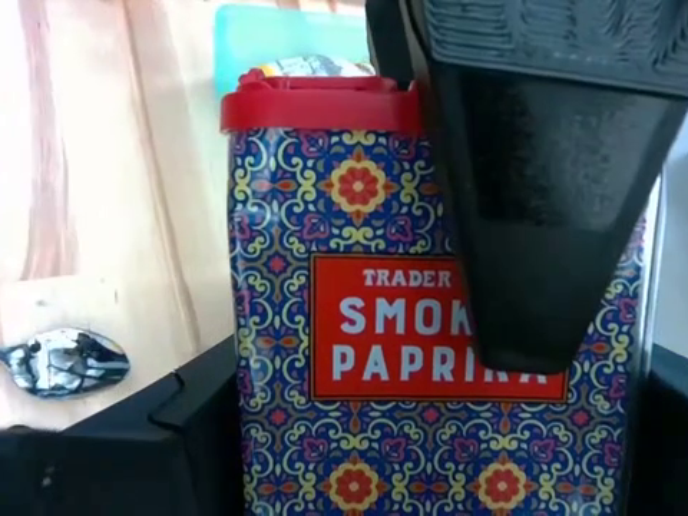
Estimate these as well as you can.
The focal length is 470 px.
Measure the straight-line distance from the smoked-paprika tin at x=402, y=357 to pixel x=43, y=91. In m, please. Best guess: 0.385m.
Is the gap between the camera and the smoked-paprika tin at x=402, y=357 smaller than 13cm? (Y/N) Y
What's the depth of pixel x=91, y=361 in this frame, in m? It's about 0.275m away.
